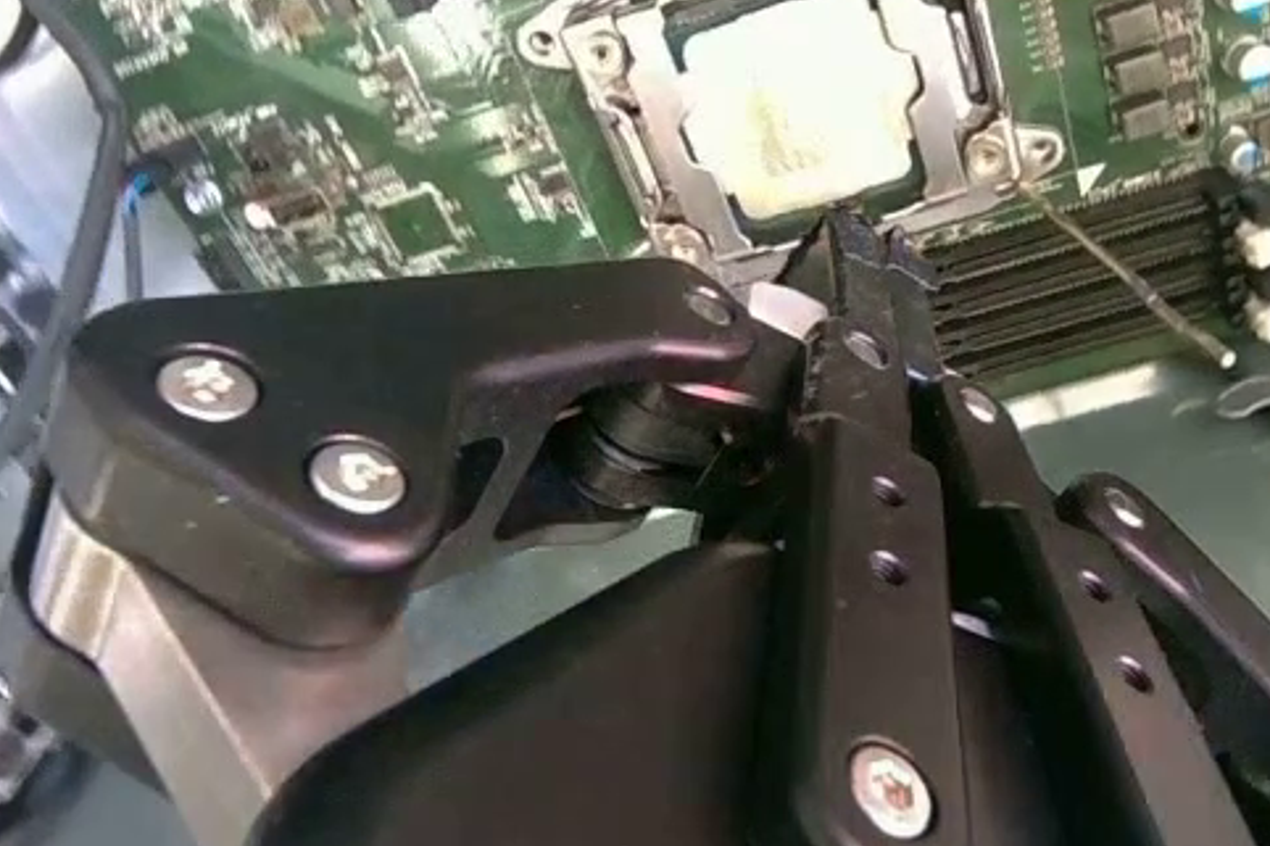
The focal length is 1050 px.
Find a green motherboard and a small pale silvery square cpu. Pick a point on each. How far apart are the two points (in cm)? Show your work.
Green motherboard: at (209, 104), depth ≈ 22.3 cm
Small pale silvery square cpu: at (794, 104), depth ≈ 21.5 cm
Difference across the image ≈ 12.5 cm
Depth difference = 22.3 - 21.5 = 0.8 cm
Distance = sqrt(difference across the image^2 + depth difference^2) = sqrt(12.5^2 + 0.8^2) = 12.5 cm
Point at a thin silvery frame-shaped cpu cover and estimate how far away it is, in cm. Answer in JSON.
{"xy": [960, 38], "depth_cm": 20.9}
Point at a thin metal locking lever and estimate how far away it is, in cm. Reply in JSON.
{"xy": [1118, 267], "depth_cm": 24.1}
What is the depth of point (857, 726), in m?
0.07
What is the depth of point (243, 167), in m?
0.23
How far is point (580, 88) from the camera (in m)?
0.22
